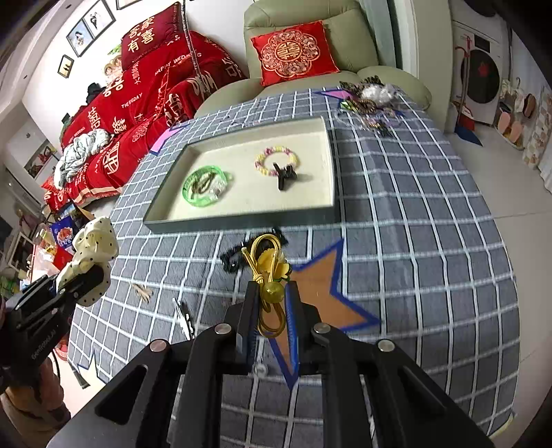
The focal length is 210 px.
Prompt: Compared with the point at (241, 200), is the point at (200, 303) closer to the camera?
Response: yes

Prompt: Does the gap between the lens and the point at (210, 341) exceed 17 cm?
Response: no

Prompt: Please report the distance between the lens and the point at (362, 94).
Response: 34.5 cm

